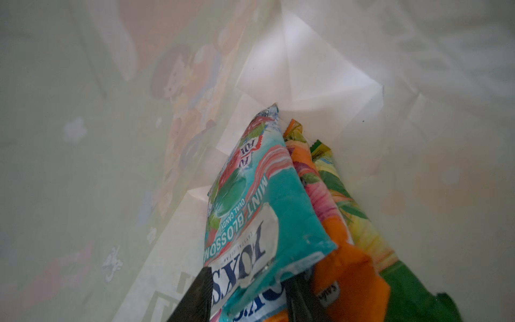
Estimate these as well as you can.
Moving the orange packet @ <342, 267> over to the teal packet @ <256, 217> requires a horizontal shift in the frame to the left.
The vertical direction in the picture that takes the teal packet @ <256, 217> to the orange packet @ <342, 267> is down.
